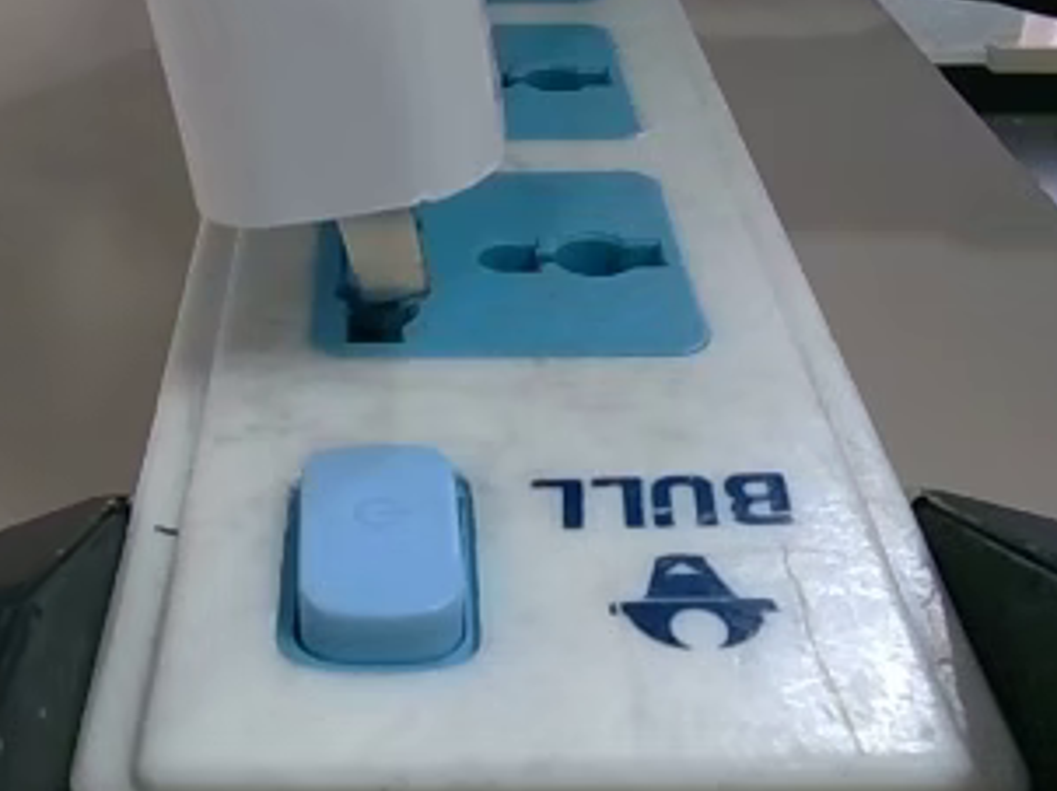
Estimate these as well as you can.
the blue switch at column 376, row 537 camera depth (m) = 0.091
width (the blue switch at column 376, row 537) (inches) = 0.5
